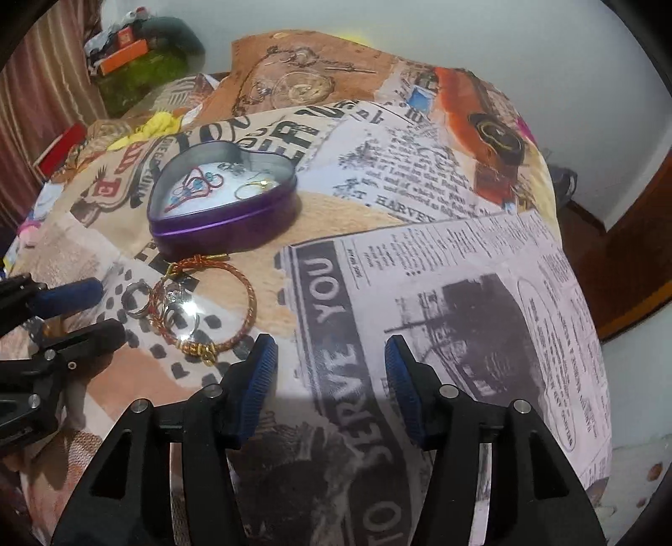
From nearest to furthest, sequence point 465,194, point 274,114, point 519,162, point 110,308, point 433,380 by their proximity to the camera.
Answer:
point 433,380 → point 110,308 → point 465,194 → point 274,114 → point 519,162

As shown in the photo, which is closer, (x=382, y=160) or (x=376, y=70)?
(x=382, y=160)

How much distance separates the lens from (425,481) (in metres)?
0.073

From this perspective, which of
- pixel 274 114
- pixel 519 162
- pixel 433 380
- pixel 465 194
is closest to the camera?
pixel 433 380

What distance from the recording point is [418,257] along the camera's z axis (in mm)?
158

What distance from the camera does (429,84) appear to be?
0.477m

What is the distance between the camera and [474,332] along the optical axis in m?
0.130

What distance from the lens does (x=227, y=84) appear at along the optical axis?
17.61 inches

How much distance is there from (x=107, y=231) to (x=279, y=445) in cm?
22.0

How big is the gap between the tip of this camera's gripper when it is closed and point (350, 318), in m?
0.019

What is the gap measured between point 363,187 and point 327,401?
15.5 cm

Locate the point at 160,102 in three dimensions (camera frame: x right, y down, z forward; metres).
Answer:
(-0.653, -0.682, 0.676)

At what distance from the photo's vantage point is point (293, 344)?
12.2 cm

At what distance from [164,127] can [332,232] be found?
55.6 cm

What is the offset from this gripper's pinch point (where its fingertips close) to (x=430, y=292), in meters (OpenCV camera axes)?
(0.059, -0.028, 0.015)

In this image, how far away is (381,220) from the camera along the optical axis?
176 millimetres

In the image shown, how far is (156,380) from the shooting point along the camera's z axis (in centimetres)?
9.5

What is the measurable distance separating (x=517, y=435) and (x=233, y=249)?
0.540 ft

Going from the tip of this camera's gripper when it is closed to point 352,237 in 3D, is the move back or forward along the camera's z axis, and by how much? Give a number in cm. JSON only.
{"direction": "forward", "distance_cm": 3.6}

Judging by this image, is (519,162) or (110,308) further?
(519,162)

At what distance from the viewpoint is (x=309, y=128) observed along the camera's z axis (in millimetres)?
223

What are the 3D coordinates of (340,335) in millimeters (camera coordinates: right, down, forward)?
(6, 28, 126)

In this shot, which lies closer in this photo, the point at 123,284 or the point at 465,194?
the point at 123,284

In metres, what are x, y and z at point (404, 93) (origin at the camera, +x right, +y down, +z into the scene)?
(0.144, -0.348, 0.383)

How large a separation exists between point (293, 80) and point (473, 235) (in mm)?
475

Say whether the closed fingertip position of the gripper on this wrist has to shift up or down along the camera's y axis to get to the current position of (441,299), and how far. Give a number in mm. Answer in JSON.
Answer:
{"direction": "up", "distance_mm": 24}

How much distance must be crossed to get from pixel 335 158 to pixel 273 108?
0.314m
